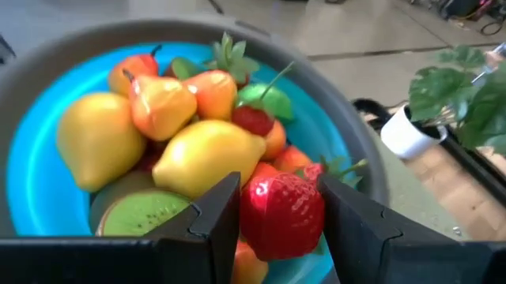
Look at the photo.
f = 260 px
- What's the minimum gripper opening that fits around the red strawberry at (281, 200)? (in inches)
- About 1.2 in.
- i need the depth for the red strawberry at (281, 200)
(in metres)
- About 0.085 m.
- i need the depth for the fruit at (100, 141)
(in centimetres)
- About 12.0 cm.
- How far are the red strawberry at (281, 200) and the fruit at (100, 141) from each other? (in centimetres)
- About 9.1 cm.
